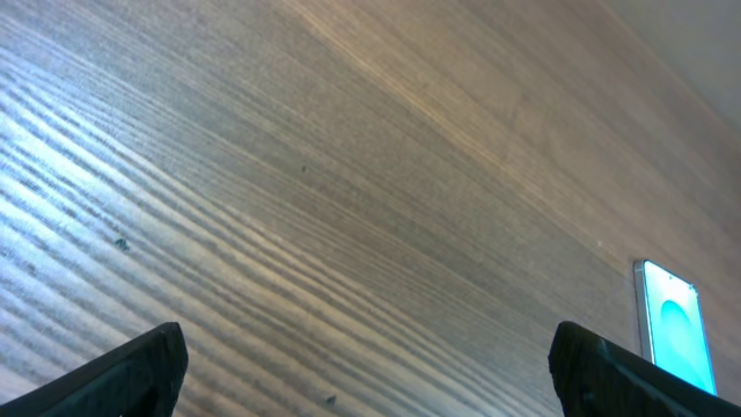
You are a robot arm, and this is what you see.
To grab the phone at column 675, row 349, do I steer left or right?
right

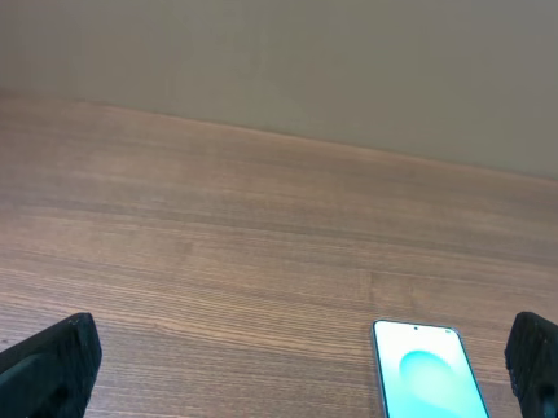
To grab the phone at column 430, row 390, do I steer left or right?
right

